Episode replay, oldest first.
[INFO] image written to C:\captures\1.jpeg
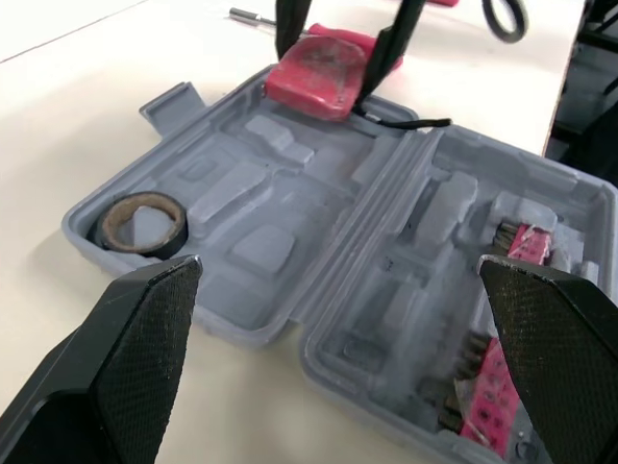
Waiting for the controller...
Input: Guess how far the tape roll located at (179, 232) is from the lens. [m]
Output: Around 0.202 m
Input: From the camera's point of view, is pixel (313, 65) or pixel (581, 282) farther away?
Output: Pixel (313, 65)
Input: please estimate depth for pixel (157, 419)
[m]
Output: Around 0.073 m
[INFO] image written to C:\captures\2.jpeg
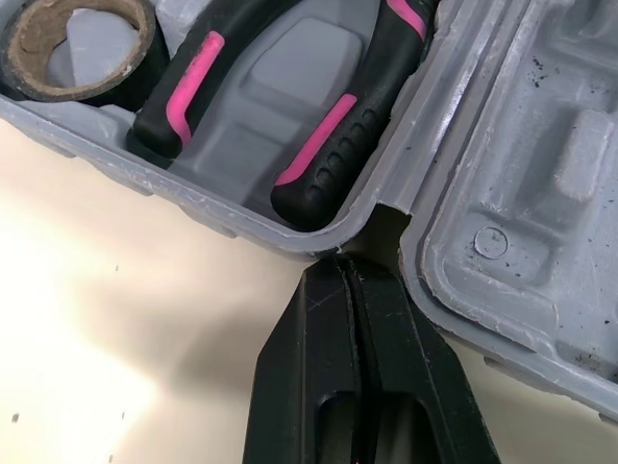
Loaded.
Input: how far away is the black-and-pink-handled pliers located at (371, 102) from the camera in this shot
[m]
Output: Around 0.095 m
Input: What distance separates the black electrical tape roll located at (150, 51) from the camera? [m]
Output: Around 0.103 m
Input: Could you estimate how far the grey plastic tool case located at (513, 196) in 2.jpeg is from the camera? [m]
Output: Around 0.092 m
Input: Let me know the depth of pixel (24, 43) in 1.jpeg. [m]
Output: Around 0.330 m
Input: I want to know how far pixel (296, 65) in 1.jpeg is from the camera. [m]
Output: Around 0.273 m
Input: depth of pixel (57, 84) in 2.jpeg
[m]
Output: Around 0.105 m
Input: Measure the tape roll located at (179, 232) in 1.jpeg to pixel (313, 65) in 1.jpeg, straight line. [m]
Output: Around 0.149 m
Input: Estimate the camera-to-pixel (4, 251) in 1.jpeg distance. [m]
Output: Around 0.196 m
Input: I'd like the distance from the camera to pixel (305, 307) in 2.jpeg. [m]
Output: Around 0.067 m
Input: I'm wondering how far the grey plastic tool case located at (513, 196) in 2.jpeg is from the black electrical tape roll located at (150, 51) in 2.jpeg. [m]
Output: Around 0.095 m
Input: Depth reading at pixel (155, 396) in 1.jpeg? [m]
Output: Around 0.073 m
